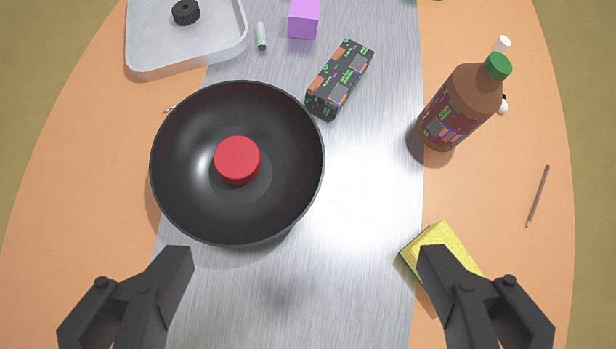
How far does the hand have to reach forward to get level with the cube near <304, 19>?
38.4 centimetres.
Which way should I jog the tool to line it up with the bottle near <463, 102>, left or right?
Right.
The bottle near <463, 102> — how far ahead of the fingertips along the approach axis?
23.2 centimetres.
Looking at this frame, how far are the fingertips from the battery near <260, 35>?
41.3 centimetres.
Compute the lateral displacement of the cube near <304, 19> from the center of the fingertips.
Left 0.1 centimetres.
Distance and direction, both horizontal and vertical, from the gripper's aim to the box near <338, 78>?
Right 4.5 centimetres, up 4.0 centimetres.
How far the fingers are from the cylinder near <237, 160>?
26.9 centimetres.
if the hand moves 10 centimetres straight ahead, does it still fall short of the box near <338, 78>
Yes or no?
Yes.
